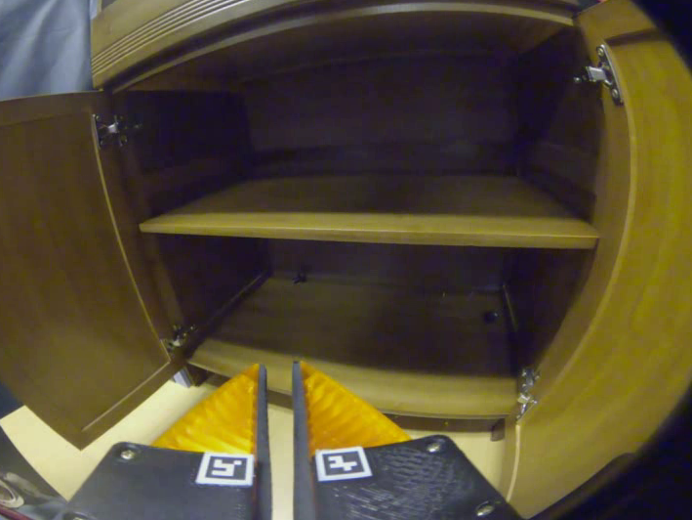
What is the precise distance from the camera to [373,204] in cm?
31.0

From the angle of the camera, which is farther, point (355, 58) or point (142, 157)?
point (355, 58)

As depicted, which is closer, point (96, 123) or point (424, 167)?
point (96, 123)

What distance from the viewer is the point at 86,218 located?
0.817ft

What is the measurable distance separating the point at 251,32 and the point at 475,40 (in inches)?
10.82

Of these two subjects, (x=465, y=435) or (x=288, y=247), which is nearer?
(x=465, y=435)

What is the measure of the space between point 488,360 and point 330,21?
51.1 cm

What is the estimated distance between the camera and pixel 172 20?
0.588 feet

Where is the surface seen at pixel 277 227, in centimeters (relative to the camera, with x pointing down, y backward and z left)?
(-3.3, -26.9, 6.0)

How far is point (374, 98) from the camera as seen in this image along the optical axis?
1.454ft

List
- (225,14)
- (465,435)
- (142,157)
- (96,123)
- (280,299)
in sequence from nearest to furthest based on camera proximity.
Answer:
(225,14), (96,123), (142,157), (465,435), (280,299)

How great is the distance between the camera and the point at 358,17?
0.175 meters

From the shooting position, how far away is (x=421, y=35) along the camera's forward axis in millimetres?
256

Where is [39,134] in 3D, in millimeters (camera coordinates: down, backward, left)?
(-143, -172, 299)

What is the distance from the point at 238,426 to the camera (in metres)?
0.089

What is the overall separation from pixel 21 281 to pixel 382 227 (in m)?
0.346

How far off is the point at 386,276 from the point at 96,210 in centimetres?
53.5

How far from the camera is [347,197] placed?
339 millimetres

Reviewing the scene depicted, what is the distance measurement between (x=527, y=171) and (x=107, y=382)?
656 millimetres

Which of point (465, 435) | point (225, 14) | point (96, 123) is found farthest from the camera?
point (465, 435)

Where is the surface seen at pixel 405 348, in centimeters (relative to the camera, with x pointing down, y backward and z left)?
(15.8, -47.7, -10.0)

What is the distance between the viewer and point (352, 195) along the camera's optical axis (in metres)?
0.350

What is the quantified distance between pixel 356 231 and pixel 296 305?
381 mm
